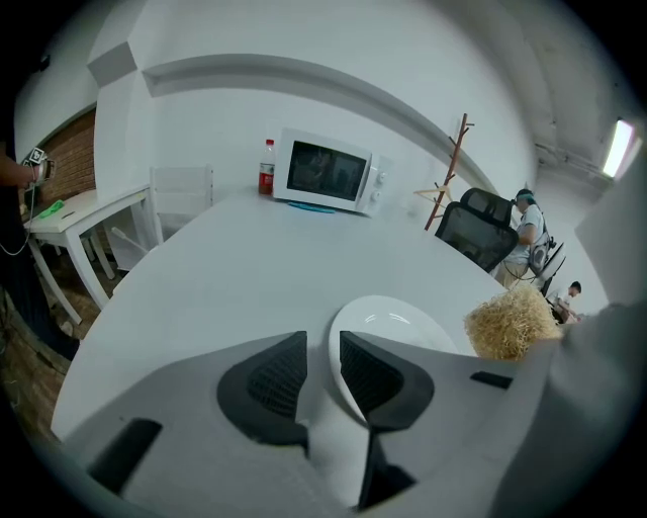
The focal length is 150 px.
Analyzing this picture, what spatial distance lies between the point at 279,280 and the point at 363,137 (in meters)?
1.093

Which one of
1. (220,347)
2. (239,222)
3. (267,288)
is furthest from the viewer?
(239,222)

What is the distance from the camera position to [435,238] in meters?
0.681

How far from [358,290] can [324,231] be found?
0.203 m

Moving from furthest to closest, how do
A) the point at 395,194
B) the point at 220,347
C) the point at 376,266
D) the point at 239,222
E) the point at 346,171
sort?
1. the point at 395,194
2. the point at 346,171
3. the point at 239,222
4. the point at 376,266
5. the point at 220,347

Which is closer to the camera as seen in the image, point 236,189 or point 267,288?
point 267,288

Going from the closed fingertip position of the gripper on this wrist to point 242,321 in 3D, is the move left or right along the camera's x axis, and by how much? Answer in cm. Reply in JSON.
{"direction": "left", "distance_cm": 8.3}

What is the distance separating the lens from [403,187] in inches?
41.91

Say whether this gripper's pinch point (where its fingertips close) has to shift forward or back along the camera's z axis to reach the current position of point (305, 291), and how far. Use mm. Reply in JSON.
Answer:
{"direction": "forward", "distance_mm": 68}

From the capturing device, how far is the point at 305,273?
20.8cm

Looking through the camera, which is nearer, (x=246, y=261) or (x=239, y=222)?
(x=246, y=261)

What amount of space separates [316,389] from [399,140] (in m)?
1.344

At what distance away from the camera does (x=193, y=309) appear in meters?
0.117

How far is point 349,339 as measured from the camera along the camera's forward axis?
95 millimetres

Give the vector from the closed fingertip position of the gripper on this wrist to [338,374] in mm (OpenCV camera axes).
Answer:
(3, 35, -10)

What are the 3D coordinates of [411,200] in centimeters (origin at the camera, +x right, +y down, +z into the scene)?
(73.8, -48.8, 113.9)

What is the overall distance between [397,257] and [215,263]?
349 mm

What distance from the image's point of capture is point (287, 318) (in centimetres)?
14.1

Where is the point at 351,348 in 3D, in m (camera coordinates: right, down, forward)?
(0.018, 0.059, 0.090)

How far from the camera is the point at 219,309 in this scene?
127 millimetres

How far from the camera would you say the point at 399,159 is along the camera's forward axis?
3.099ft

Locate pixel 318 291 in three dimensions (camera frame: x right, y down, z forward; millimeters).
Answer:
(-7, 41, 183)

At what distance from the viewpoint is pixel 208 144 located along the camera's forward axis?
2.116ft

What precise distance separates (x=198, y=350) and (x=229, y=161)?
1029 mm

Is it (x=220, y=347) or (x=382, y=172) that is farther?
(x=382, y=172)

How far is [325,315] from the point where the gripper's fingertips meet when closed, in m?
0.046

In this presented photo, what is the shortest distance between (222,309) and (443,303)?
31.6 centimetres
